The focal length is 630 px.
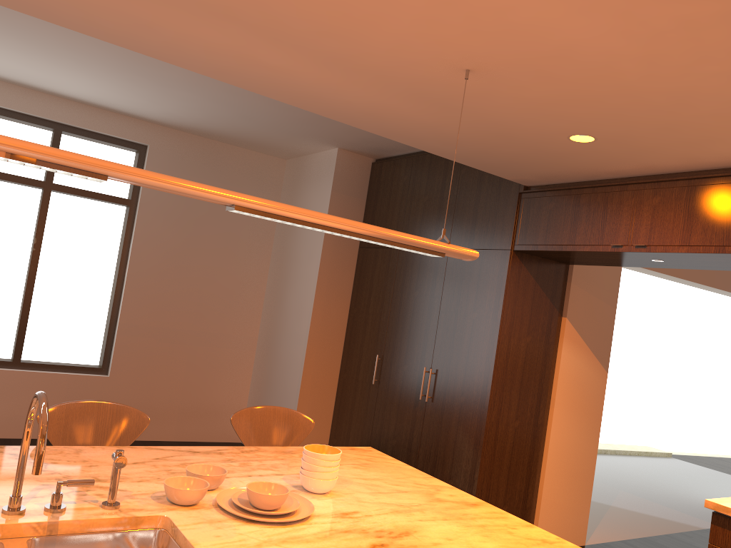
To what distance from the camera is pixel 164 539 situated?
5.87ft

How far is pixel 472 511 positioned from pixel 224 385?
4.55m

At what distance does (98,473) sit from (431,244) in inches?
55.3

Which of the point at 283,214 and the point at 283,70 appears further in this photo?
the point at 283,70

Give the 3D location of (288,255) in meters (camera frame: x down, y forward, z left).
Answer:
(-0.18, 6.33, 0.77)

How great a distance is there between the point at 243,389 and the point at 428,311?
2.50 meters

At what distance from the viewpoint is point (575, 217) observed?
4.03 metres

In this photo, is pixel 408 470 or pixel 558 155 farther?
pixel 558 155

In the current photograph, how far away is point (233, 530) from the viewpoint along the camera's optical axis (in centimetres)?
177

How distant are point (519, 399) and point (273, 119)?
295 centimetres

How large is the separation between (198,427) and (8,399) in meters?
1.72

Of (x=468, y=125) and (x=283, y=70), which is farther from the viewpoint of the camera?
(x=468, y=125)

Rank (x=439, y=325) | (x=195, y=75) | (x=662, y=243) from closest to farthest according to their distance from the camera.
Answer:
(x=662, y=243) → (x=195, y=75) → (x=439, y=325)

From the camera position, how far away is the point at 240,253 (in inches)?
255

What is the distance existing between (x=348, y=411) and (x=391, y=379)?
0.69 meters

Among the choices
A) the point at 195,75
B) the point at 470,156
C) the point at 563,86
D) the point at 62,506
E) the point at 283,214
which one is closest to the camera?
the point at 62,506

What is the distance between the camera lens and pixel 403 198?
555cm

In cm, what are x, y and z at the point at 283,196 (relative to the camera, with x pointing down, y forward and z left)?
(-81, 665, 87)

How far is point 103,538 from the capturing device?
67.6 inches

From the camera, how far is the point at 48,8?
2.57 meters

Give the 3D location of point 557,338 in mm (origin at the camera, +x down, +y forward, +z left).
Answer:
(483, 4729, -1432)

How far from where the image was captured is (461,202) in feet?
16.1

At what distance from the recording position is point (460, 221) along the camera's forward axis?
16.0 ft
